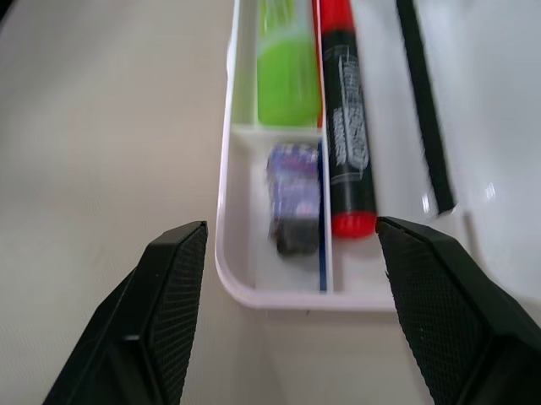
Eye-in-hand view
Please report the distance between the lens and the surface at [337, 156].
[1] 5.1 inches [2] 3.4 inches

1

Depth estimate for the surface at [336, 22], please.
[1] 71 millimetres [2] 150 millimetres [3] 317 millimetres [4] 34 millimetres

2

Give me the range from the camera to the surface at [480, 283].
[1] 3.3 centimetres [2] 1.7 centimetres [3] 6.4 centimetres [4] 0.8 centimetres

3

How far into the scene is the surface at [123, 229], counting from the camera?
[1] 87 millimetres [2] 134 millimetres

2

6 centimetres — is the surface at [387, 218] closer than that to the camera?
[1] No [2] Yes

1

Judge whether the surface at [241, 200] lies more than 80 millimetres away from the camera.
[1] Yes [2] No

1

